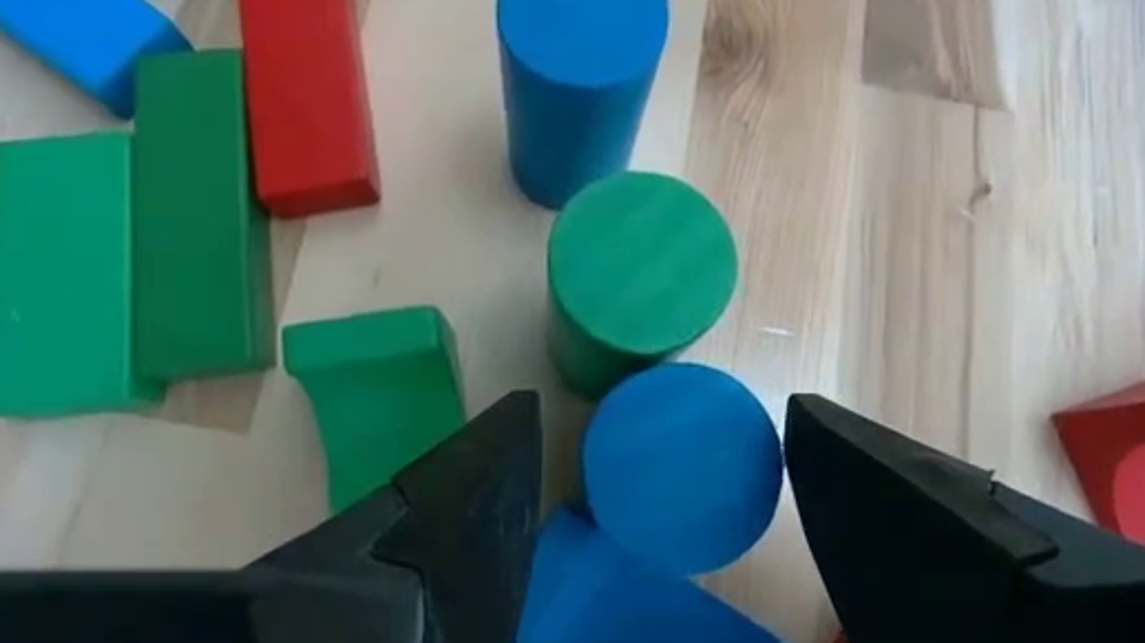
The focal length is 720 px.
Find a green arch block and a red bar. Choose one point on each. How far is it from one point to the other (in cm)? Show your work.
Green arch block: at (379, 396), depth ~ 14.4 cm
Red bar: at (303, 87), depth ~ 16.2 cm
Difference in the image plane ~ 7.2 cm
Depth difference = 16.2 - 14.4 = 1.8 cm
Distance = sqrt(difference in the image plane**2 + depth difference**2) = sqrt(7.2**2 + 1.8**2) = 7.4 cm
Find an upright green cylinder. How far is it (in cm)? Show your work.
Position in the image: (644, 275)
Edge pixels: (583, 191), (674, 353)
Span in the image = sqrt((674 - 583)**2 + (353 - 191)**2) = 186 px
Actual span ~ 2.9 cm
Depth = focal length * actual span / span in the image = 720 * 2.9 / 186 = 11.2 cm
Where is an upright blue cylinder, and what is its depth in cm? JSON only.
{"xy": [684, 469], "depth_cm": 10.3}
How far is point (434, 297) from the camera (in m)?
0.17
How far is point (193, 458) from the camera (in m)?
0.15
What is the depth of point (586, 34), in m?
0.12
